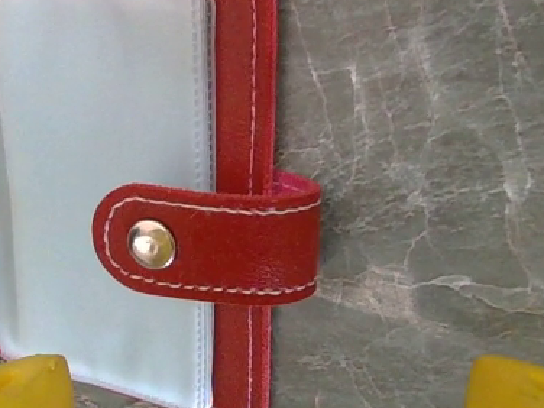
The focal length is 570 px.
If the robot shifts sideways to the camera's left, does it go away from or toward the card holder at pixel (45, 48)?
A. toward
B. away from

A

If the robot grabbed at the view's centre and missed the card holder at pixel (45, 48), on which side of the card holder at pixel (45, 48) did that attempt land, right or left?
A. right
B. left

A

